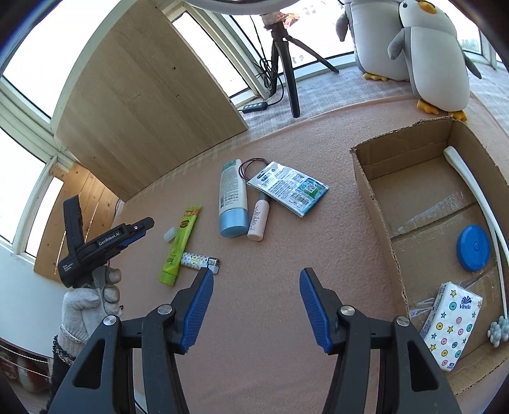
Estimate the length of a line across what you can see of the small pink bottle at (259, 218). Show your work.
True span ≈ 6.8 cm
Edges: (253, 240), (266, 194)
Span in the image = √((266 − 253)² + (240 − 194)²) = 48 px
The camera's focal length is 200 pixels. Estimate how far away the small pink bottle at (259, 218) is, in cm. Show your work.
Distance from the camera = focal length × true span ÷ span in the image = 200 × 6.8 ÷ 48 = 28.3 cm
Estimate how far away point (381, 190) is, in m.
0.197
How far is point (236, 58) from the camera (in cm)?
32.1
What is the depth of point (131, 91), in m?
0.303
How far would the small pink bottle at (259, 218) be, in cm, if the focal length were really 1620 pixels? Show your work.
Distance from the camera = focal length × true span ÷ span in the image = 1620 × 6.8 ÷ 48 = 229.5 cm
